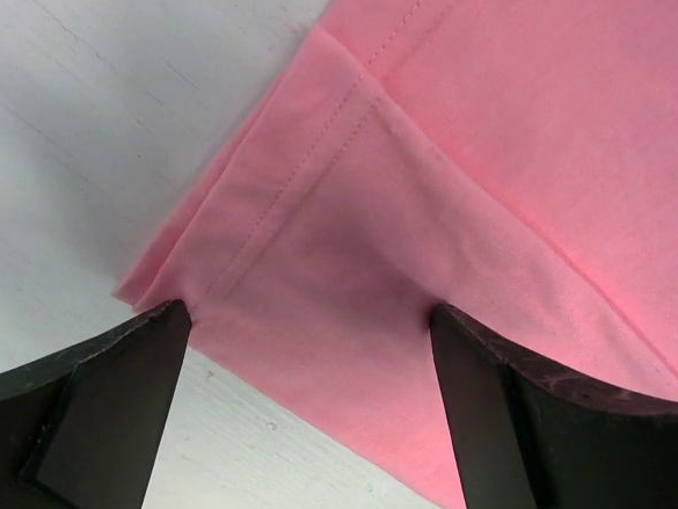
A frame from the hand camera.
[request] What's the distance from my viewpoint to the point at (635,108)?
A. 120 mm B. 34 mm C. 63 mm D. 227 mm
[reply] A
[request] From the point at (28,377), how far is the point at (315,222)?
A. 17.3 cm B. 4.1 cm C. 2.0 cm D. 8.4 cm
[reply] D
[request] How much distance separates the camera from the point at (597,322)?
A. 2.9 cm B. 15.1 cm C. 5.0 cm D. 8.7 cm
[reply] B
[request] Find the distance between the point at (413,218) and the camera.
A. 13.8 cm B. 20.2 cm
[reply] A
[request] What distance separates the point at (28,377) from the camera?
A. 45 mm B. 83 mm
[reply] B
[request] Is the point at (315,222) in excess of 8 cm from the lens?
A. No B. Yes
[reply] B
